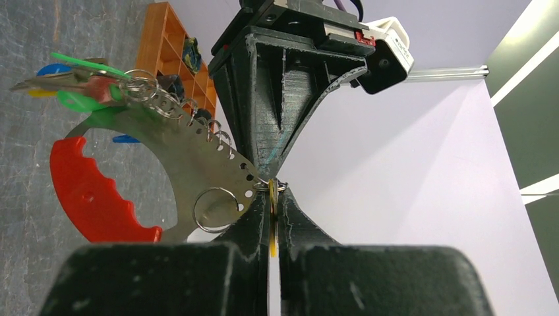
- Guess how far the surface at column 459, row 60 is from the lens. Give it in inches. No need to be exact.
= 35
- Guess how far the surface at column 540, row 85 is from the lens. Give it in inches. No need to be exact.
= 81
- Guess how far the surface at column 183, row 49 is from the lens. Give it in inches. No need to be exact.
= 27
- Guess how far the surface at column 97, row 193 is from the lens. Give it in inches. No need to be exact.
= 6
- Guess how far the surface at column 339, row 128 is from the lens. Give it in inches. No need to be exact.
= 37
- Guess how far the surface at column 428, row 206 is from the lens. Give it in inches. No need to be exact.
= 31
